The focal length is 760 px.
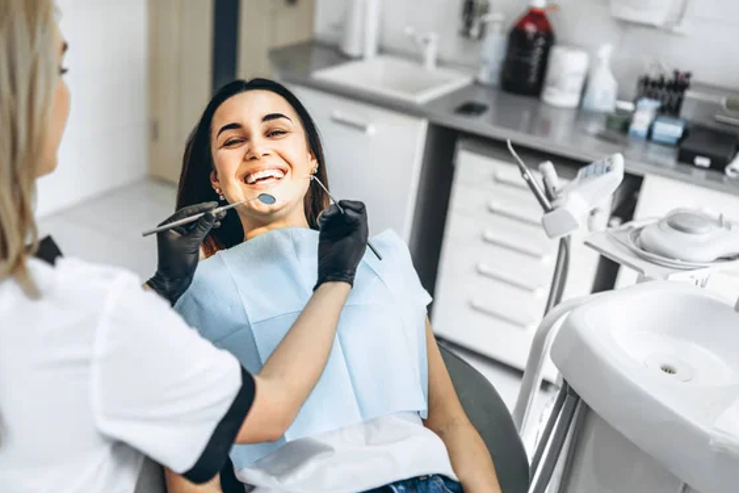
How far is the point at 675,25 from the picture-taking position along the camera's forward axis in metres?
2.48

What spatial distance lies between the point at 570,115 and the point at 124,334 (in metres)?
2.09

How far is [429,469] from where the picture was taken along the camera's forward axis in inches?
43.6

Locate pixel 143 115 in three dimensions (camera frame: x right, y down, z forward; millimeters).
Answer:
(-1072, -624, 3604)

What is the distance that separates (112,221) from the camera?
3270mm

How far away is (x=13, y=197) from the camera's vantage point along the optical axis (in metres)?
0.73

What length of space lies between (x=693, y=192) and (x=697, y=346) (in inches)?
37.0

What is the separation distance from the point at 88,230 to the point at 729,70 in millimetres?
2504

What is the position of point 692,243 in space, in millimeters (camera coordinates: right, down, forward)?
(577, -5, 1344)

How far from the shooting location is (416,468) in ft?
3.58

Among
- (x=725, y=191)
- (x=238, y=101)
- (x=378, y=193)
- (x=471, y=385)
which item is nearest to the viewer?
(x=238, y=101)

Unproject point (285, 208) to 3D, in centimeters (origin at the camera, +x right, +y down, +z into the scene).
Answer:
(-13, -6, 119)

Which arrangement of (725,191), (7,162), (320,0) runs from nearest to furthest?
(7,162), (725,191), (320,0)

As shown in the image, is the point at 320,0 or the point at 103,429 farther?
the point at 320,0

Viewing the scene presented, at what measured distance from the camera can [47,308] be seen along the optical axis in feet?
2.36

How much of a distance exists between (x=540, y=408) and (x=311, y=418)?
1.54m

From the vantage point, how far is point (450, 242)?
99.4 inches

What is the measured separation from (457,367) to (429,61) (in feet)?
5.48

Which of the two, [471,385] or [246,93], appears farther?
[471,385]

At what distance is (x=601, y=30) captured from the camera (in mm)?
2610

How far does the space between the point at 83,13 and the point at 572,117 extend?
80.1 inches

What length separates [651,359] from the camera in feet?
4.19

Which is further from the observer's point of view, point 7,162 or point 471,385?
point 471,385
